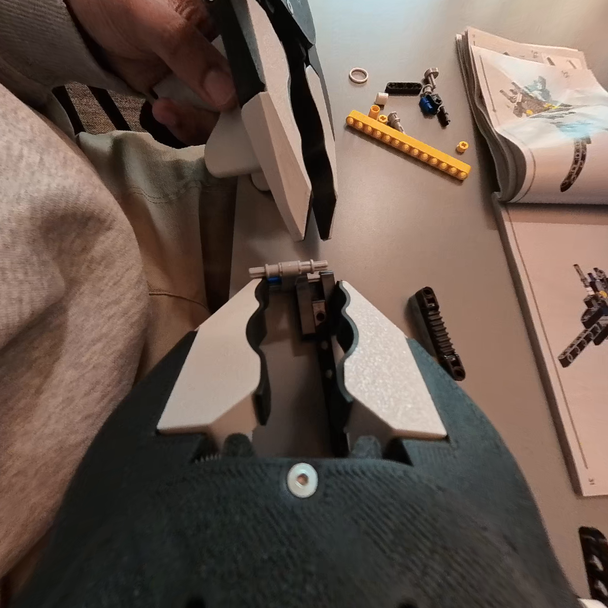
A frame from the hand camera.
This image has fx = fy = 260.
[request] Give the 3D distance separating the black toothed rack seen at (436, 332) and the yellow studded beam seen at (408, 148). Measure in m.
[reply] approx 0.144 meters
[request] For this image, determine the depth of the open instruction booklet seen at (542, 125). Measure in m.
[reply] It's 0.192 meters away.
[request] Which is closest to the camera between the yellow studded beam seen at (408, 148) and the black toothed rack seen at (436, 332)?
[reply] the black toothed rack
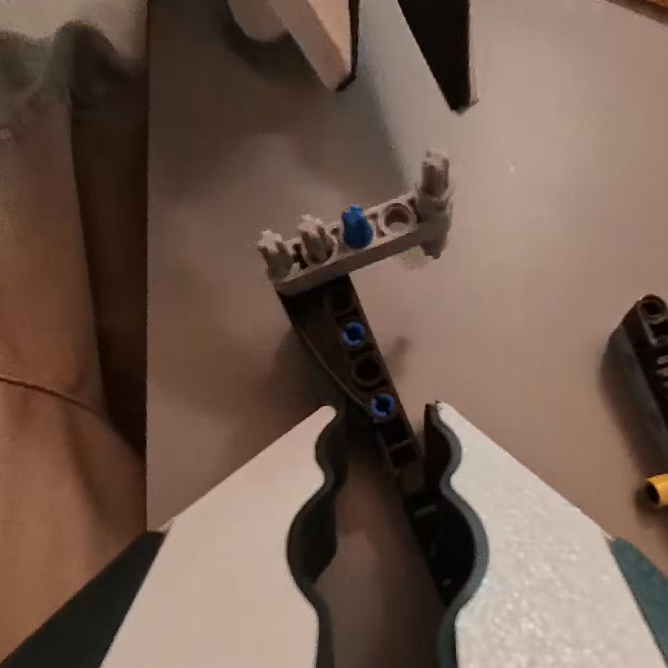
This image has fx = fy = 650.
[request] Give the 3D distance separating the sub-assembly seen at (339, 308) and pixel (553, 436). Measure in m.
[reply] approx 0.061 meters
[request] For this image, determine the depth of the sub-assembly seen at (339, 308). Measure in m.
[reply] It's 0.144 meters away.
[request] Which is closest to the camera between pixel (476, 167) and pixel (303, 435)?
[reply] pixel (303, 435)
